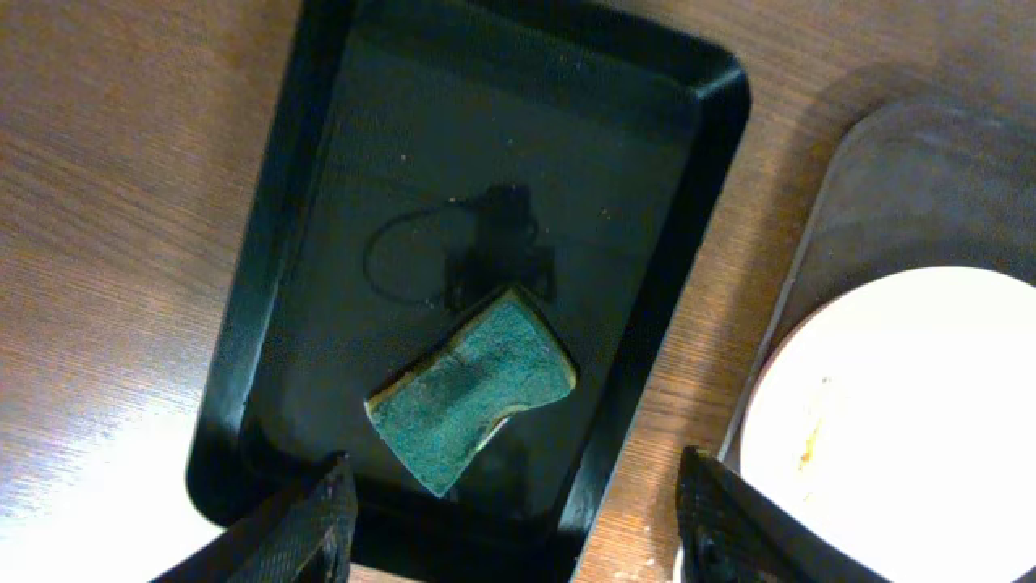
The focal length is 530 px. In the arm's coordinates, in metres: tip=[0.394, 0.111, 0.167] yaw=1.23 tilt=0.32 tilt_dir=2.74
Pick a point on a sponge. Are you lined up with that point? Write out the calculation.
Sponge: at (497, 371)
Spot straight below the gripper: (511, 322)
Error right in the picture: about -0.006 m
Error up in the picture: about -0.023 m
Picture right, in the arm's axes = (cos(yaw), sin(yaw)) = (cos(1.23), sin(1.23)) = (0.334, 0.942)
Picture up, in the arm's axes = (-sin(yaw), cos(yaw)) = (-0.942, 0.334)
Move = error right * picture right + error up * picture up = -0.006 * (0.334, 0.942) + (-0.023) * (-0.942, 0.334) = (0.020, -0.013) m
Goal = tip + move = (0.394, 0.111) + (0.020, -0.013) = (0.414, 0.098) m
Length of the move = sqrt(0.020^2 + (-0.013)^2) = 0.024 m
Lined up (within 0.02 m)? 0.024 >= 0.02, so no
